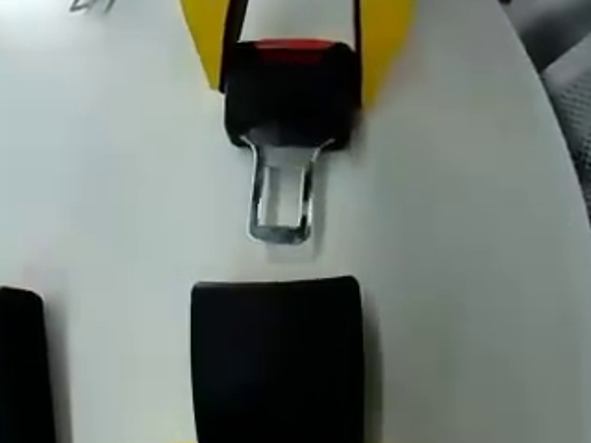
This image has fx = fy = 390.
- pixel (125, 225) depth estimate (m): 0.15
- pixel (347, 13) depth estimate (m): 0.19
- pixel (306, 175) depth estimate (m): 0.15
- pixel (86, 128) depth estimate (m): 0.17
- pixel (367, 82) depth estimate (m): 0.15
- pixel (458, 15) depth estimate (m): 0.19
